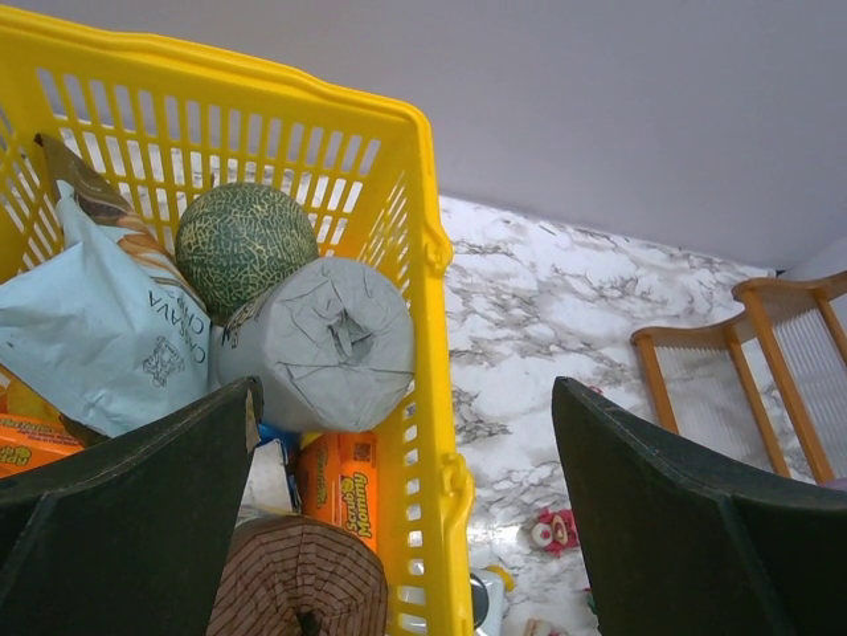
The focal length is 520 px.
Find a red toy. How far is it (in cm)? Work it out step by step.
Location: (553, 535)
Edges: (555, 512), (555, 554)
Size in the image = 554 − 512 = 42 px
Physical size ≈ 4.3 cm
Distance = focal length × physical size / size in the image = 520 × 4.3 / 42 = 53.2 cm
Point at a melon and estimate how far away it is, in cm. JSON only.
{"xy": [245, 237], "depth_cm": 39.1}
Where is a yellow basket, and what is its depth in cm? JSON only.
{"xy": [168, 115], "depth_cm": 39.9}
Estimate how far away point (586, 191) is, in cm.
73.4
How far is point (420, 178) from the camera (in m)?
0.394
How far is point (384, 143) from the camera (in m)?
0.437
